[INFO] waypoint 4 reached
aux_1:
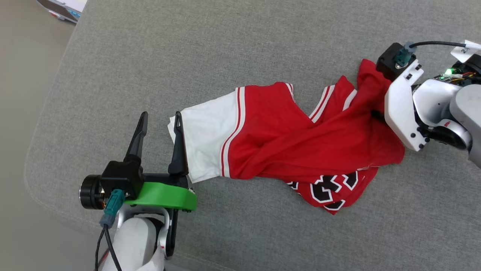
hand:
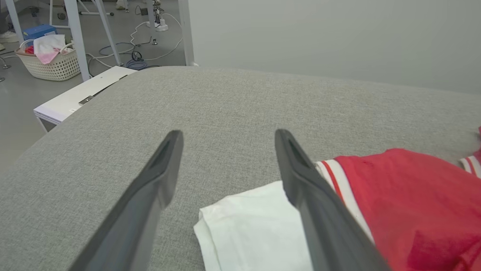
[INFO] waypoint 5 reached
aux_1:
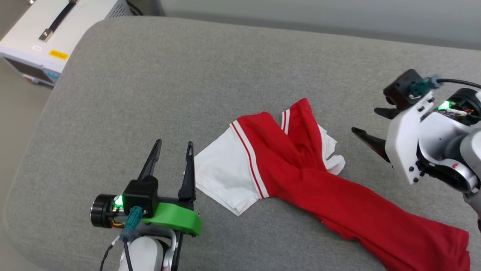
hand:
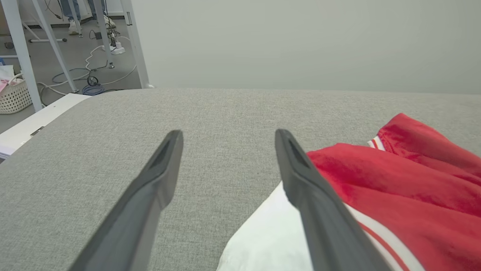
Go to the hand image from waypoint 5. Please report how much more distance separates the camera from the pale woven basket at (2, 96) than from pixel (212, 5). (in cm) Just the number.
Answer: 38.1
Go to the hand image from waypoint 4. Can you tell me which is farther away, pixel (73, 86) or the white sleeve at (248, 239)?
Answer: pixel (73, 86)
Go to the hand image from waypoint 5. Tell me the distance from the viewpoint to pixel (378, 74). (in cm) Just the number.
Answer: 65.1
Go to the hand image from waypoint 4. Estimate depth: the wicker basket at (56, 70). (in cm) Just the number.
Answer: 104.1
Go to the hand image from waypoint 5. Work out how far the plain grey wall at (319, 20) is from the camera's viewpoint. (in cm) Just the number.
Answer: 56.8
